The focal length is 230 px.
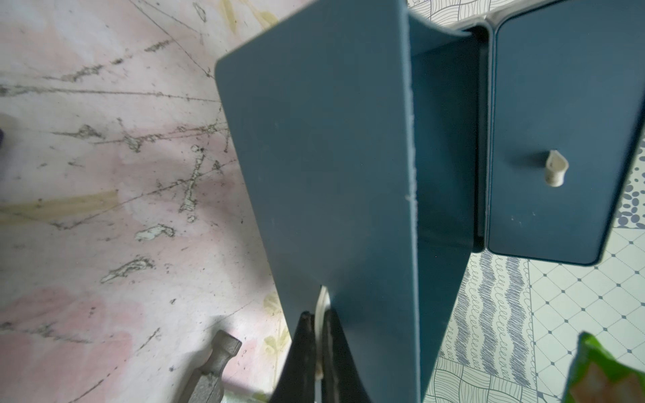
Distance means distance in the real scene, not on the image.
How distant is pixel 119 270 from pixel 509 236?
11.63 inches

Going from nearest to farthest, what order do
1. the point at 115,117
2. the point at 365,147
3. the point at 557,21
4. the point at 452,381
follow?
the point at 365,147
the point at 115,117
the point at 557,21
the point at 452,381

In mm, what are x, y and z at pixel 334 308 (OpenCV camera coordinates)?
(6, 41, 89)

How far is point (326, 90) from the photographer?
58mm

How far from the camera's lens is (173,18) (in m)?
0.133

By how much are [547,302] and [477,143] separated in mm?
577

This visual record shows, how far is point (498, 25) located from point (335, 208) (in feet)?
0.574

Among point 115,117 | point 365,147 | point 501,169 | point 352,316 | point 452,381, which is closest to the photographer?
point 365,147

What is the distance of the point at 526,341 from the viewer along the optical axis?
51.5 cm

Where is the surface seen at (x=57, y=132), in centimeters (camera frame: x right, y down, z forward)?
(-11.1, -2.6, 9.5)

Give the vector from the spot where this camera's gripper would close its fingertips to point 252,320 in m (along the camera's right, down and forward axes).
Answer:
(-0.052, 0.039, 0.081)

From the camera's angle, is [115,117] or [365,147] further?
[115,117]

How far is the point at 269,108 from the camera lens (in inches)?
2.87

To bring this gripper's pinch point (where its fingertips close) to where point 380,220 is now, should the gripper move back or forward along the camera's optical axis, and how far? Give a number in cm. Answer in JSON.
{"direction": "back", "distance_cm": 3.4}

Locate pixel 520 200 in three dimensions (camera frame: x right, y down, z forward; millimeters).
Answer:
(172, 3, 192)

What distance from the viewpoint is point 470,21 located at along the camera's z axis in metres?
0.158

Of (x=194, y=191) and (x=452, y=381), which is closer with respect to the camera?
(x=194, y=191)

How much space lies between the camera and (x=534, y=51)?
145 mm

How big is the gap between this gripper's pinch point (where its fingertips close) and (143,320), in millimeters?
96

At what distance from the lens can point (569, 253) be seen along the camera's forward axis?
194mm

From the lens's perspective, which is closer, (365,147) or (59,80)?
(365,147)

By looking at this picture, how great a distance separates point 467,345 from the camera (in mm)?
569

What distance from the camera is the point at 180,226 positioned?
13.5cm

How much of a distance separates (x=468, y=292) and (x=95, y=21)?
0.773m

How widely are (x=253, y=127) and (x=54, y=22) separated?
101mm

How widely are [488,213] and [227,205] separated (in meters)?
0.226

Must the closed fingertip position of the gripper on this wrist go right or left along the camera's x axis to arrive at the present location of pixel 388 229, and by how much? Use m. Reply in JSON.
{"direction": "right", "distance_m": 0.019}
